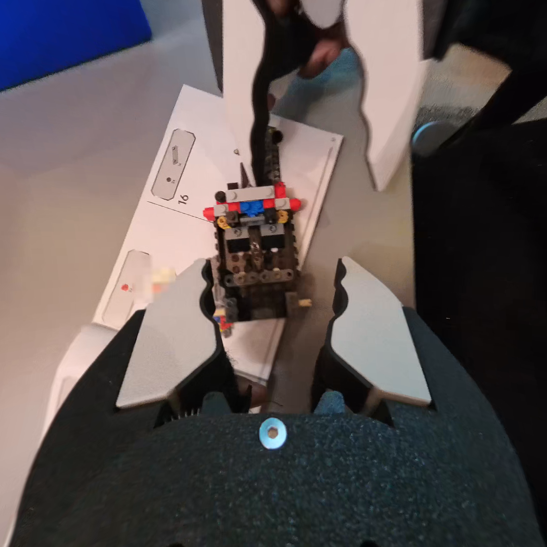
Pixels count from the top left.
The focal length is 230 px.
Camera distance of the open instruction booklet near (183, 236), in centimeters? 16.8
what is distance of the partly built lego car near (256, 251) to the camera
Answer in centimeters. 15.5
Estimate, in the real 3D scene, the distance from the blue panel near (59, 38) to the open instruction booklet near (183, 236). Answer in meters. 0.157
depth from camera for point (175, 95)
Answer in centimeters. 17.8
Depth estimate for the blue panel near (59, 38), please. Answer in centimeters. 15.7
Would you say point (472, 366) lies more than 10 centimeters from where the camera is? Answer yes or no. Yes
